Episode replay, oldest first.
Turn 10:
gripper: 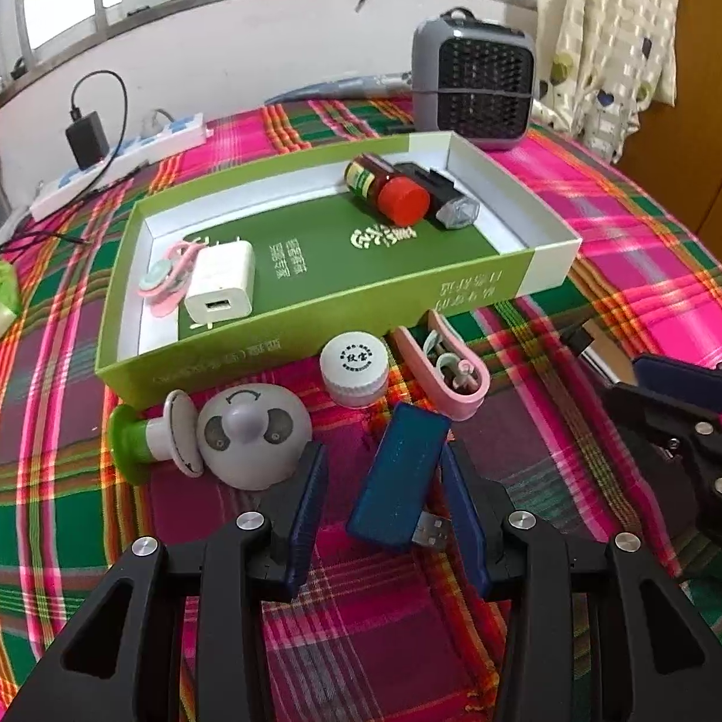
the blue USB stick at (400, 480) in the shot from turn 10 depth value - 11.7 cm
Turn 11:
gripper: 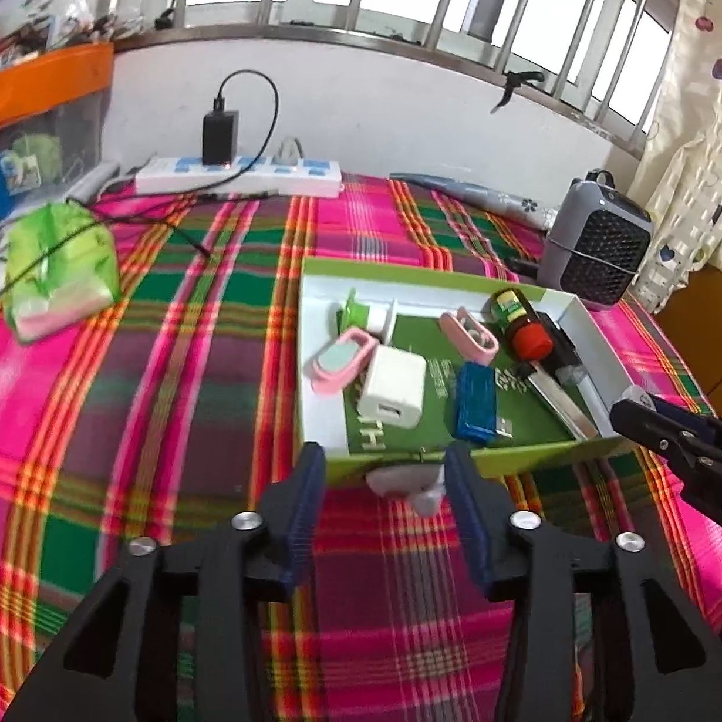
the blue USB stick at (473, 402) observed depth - 20.5 cm
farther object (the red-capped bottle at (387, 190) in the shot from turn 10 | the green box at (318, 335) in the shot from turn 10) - the red-capped bottle
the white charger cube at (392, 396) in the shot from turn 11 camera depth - 18.6 cm
